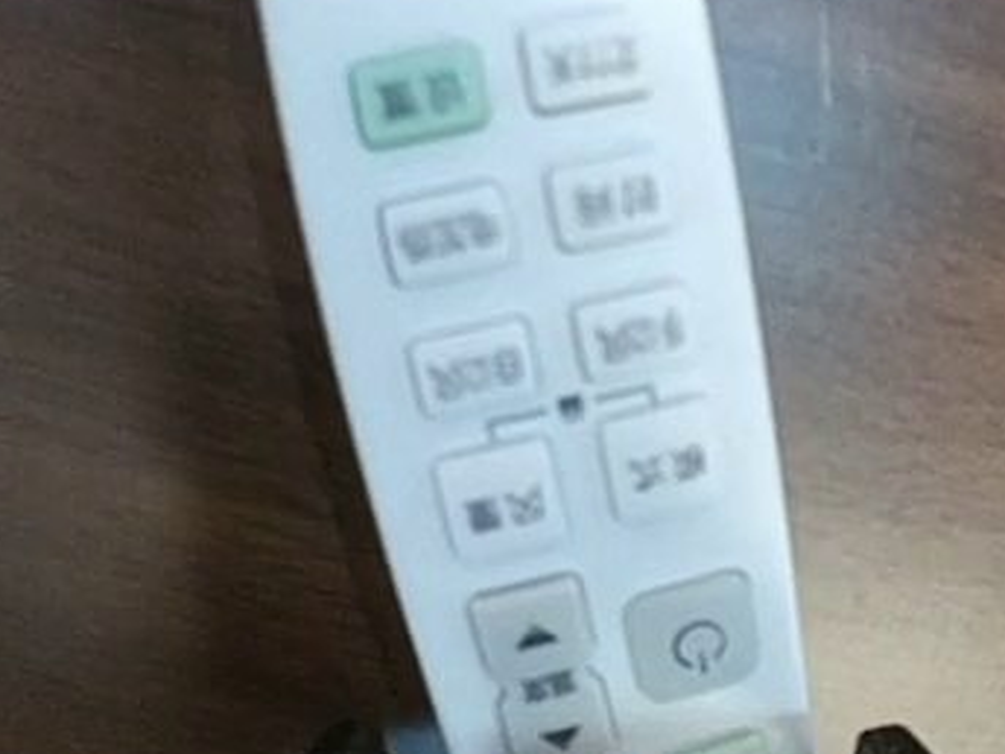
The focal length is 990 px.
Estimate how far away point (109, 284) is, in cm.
9.0
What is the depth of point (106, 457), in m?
0.093
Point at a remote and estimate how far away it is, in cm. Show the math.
Position in the image: (503, 121)
Opposite edges: (355, 434), (764, 364)
Size in pixels = √((764 − 355)² + (434 − 364)²) = 415 px
Physical size ≈ 3.5 cm
Depth = focal length × physical size / size in pixels = 990 × 3.5 / 415 = 8.3 cm
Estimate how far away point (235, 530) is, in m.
0.096
